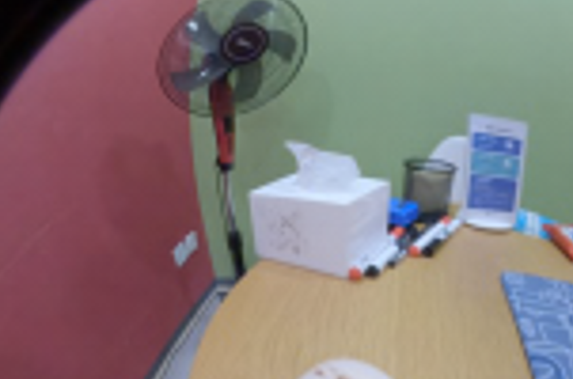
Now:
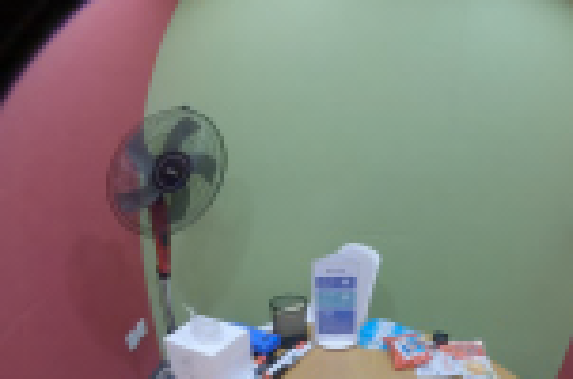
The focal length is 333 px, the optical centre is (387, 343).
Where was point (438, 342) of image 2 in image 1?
out of view
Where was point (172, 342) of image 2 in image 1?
[266, 196]
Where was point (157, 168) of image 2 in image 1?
[225, 40]
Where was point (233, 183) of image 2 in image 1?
[308, 74]
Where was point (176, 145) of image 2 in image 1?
[249, 20]
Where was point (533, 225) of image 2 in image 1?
out of view
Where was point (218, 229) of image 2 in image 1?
[288, 123]
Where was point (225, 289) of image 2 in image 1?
hidden
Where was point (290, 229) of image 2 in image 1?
[377, 122]
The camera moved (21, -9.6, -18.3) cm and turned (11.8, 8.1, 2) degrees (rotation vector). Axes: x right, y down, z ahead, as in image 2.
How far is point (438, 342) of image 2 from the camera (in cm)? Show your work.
In image 1: out of view, so can't triangulate
Depth by eye ≈ 81.8 cm
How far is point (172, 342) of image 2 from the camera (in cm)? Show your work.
In image 1: (266, 196)
Lens distortion: too large to triangulate
Depth by eye ≈ 53.9 cm
